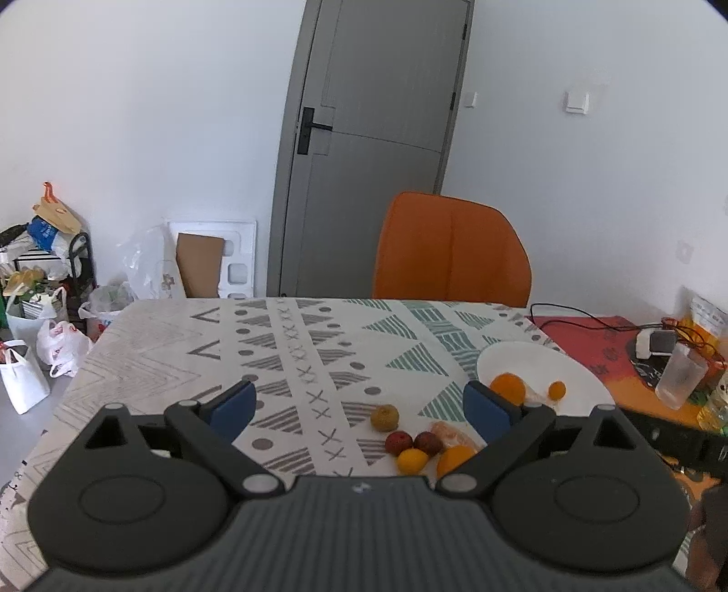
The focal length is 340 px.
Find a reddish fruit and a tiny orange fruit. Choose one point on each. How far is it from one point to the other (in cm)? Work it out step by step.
Reddish fruit: pixel (398, 442), depth ≈ 28.5 cm
Tiny orange fruit: pixel (413, 459), depth ≈ 26.6 cm
Difference in the image plane ≈ 1.4 cm
Depth difference = 28.5 − 26.6 = 1.9 cm
Straight-line distance = √(difference in the image plane² + depth difference²) = √(1.4² + 1.9²) = 2.4 cm
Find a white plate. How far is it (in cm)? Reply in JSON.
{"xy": [534, 362], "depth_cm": 42.4}
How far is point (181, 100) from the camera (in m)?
1.197
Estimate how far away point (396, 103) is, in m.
1.491
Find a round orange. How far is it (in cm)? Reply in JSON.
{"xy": [453, 457], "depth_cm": 25.6}
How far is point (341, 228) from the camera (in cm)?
172.8
